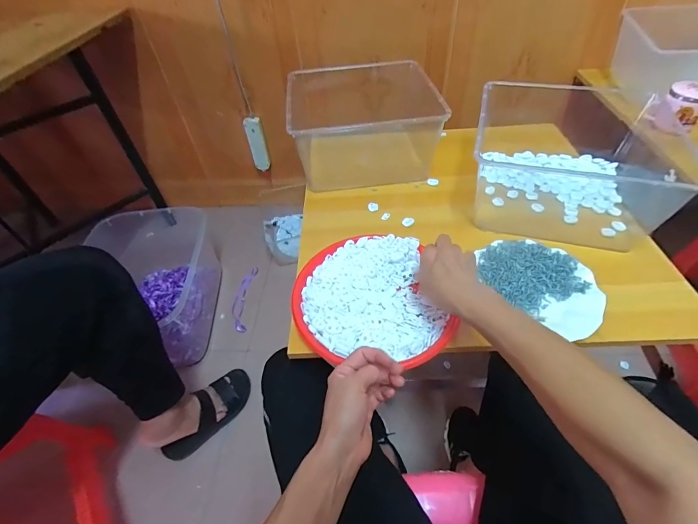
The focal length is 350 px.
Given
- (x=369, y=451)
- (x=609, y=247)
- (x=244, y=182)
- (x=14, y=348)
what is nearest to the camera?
(x=369, y=451)

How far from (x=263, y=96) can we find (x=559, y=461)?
1135 mm

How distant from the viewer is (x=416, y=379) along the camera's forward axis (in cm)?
92.0

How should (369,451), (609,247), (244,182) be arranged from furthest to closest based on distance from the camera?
(244,182) > (609,247) > (369,451)

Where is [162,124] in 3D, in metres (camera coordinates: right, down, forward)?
(-0.595, -0.439, 1.128)

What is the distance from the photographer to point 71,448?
675mm

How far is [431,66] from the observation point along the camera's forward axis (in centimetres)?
101.2

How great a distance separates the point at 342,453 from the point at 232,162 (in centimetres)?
119.6

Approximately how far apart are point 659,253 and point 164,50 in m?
1.22

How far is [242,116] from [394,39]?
1.668 feet

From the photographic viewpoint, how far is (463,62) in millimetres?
998

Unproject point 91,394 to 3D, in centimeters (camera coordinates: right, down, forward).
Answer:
(-73.5, 37.8, 100.9)

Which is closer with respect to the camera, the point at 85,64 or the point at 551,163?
the point at 551,163

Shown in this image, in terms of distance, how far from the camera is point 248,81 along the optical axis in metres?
1.04

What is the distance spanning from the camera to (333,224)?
63.8 cm

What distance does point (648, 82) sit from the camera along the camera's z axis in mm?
774

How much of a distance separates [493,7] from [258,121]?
28.78 inches

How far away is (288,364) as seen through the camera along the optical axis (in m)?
0.56

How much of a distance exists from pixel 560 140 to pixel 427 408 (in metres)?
0.69

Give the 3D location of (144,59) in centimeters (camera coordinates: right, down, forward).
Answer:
(-56.5, -55.9, 97.5)

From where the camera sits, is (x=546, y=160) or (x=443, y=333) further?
(x=546, y=160)

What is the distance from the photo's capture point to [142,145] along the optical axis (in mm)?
1133

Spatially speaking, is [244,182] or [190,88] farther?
[244,182]
